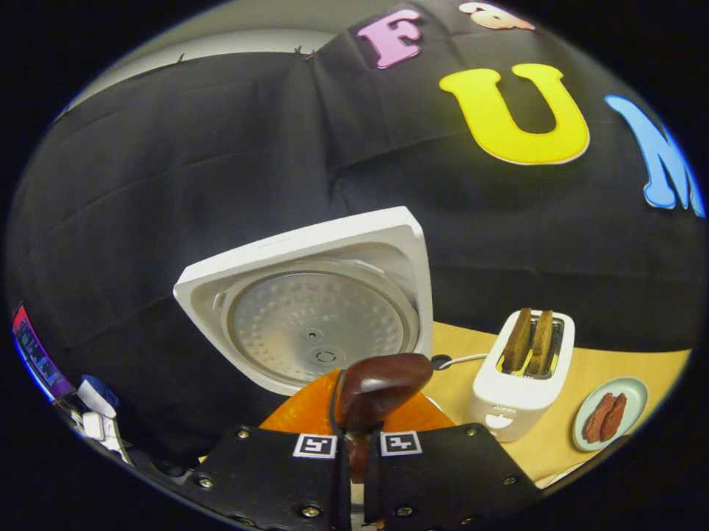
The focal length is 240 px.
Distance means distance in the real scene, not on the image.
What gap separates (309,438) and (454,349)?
1.953 ft

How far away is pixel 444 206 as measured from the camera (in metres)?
0.54

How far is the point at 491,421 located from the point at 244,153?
890mm

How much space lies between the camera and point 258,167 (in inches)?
24.97

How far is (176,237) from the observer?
612mm

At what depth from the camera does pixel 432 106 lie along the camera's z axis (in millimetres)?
438

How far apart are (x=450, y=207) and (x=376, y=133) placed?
0.33 m

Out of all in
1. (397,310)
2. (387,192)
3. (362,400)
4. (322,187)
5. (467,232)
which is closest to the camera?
(362,400)

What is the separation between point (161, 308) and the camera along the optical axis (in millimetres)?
597

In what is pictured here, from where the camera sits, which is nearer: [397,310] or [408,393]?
[408,393]

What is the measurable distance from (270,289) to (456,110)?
0.58m

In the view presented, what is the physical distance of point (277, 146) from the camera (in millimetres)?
654

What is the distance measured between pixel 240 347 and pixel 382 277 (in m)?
0.17

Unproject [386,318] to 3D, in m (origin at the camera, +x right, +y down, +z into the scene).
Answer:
(0.028, 0.052, 0.199)

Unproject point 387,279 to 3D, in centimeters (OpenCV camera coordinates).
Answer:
(2.5, 1.2, 17.8)

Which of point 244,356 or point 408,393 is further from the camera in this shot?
point 244,356

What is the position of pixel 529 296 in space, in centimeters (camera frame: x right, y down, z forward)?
(41.6, 8.1, 44.6)

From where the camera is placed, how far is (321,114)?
27.08 inches

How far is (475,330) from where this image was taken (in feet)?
1.91

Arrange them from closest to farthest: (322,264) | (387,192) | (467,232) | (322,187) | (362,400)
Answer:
(362,400)
(322,264)
(467,232)
(387,192)
(322,187)

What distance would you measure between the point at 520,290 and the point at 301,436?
57.5 centimetres

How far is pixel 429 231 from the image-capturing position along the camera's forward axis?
0.59m

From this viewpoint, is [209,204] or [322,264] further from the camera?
[209,204]
